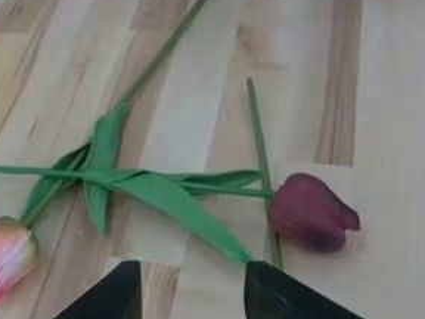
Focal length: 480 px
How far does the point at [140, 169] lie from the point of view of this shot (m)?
0.308 m
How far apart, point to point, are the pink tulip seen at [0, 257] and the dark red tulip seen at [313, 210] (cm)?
16.9 cm
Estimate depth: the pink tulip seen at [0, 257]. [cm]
24.6 cm
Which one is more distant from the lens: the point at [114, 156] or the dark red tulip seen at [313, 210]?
The point at [114, 156]
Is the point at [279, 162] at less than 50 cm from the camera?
Yes
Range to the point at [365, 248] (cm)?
26.6 cm
